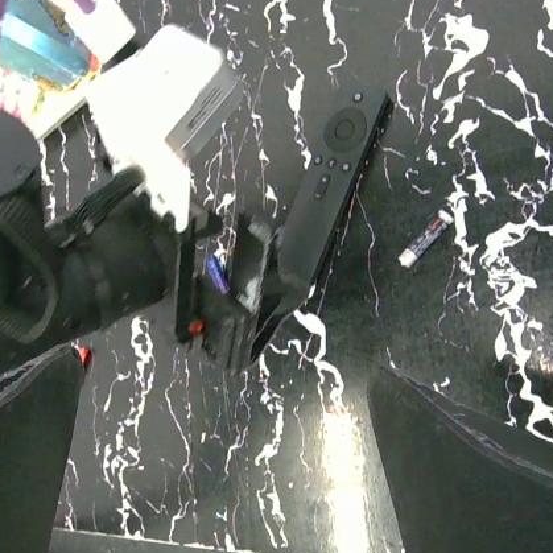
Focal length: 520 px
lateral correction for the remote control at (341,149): 8.6cm to the right
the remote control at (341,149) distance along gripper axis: 25.1cm
